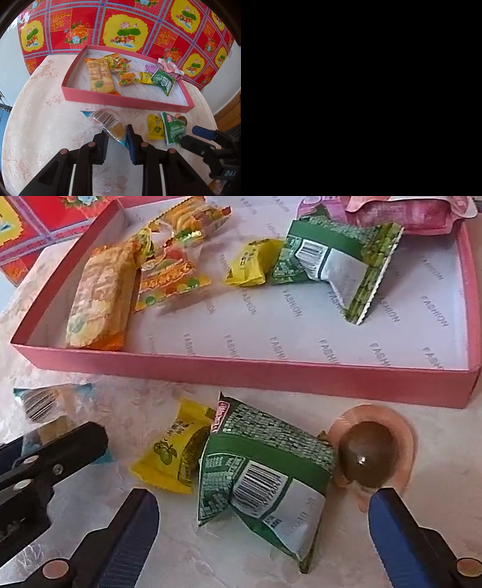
Question: Let me know the depth of pixel x=354, y=288. Roughly is fine. Tell me briefly.
Answer: The depth of pixel x=354, y=288 is 18 cm.

Question: Depth estimate for the yellow candy packet near x=174, y=453, please. Roughly is fine. Use a full sentence.
Answer: The camera is separated from the yellow candy packet near x=174, y=453 by 16 cm.

Question: In this picture, how far from the camera is the round brown jelly cup near x=370, y=453? Roughly is fine. Use a full sentence.
Answer: Along the camera's viewing axis, the round brown jelly cup near x=370, y=453 is 14 cm out.

Question: Distance of pixel x=4, y=397 from the lens? Roughly is fine. Use a full sentence.
Answer: The estimated depth of pixel x=4, y=397 from the camera is 25 cm.

Question: Of the two, the green packet near x=264, y=480 and the tray near x=252, y=372, which one is farther back? Use a full sentence.
Answer: Between the green packet near x=264, y=480 and the tray near x=252, y=372, the greater distance from the camera belongs to the tray.

